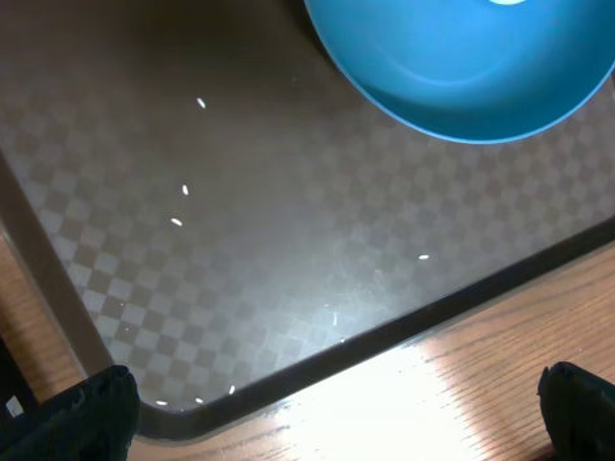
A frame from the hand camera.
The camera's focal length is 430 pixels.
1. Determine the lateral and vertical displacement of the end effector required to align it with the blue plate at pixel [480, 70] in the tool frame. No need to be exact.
right 0.10 metres / up 0.05 metres
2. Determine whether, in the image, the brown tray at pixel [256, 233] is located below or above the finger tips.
above
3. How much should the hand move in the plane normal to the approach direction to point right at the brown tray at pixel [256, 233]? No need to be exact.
left 0.05 metres / down 0.04 metres
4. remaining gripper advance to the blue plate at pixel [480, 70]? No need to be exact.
0.23 metres
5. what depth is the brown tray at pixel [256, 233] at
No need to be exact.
0.27 metres
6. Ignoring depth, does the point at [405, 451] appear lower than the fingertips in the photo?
yes
